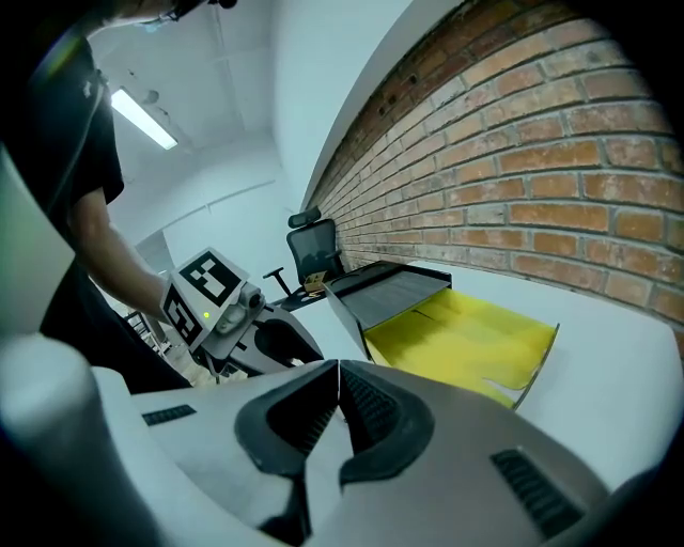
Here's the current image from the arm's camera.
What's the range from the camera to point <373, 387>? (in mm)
It's roughly 72 mm from the lens.
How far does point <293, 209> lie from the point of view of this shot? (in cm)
The depth is 248.3 cm.
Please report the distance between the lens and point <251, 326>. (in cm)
Point <251, 326> sits about 16.8 cm away.
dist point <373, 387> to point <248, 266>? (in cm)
About 287.5 cm apart.
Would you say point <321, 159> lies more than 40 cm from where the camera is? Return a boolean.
True
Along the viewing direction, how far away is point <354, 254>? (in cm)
Roughly 131.8 cm.
